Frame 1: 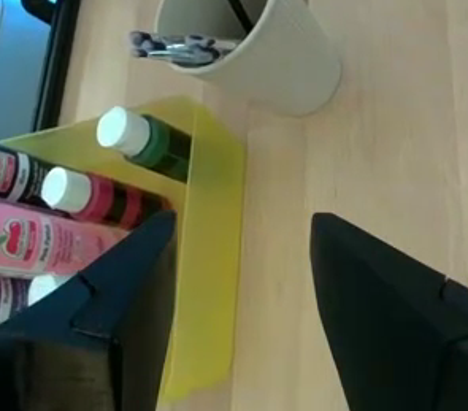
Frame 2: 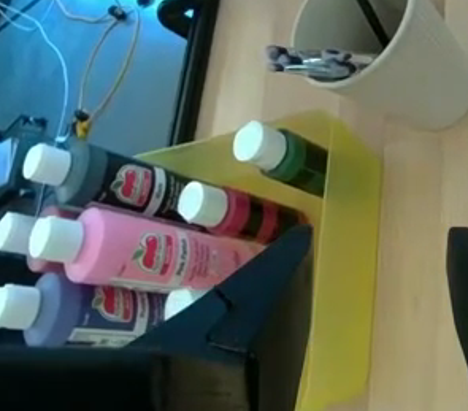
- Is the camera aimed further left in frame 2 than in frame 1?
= yes
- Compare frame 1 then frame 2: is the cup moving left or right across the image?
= right
